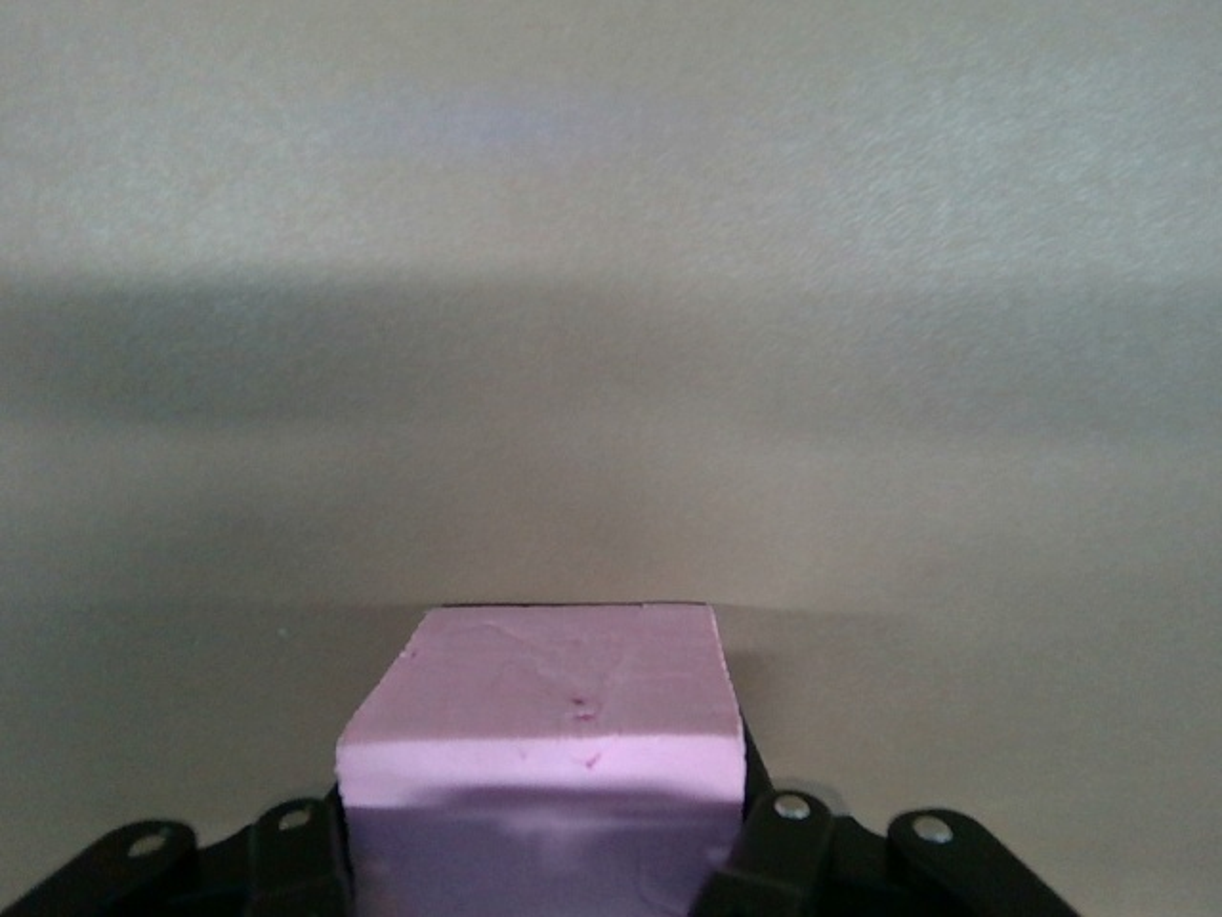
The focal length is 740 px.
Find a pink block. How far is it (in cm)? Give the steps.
Location: (541, 763)
Opposite edges: (338, 760), (743, 760)
Size in the image = 743 − 338 = 405 px
Actual size ≈ 6.0 cm
Distance from the camera = focal length × actual size / size in the image = 740 × 6.0 / 405 = 11.0 cm
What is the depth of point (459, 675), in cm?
12.7
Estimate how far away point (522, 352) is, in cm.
15.4
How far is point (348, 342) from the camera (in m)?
0.155
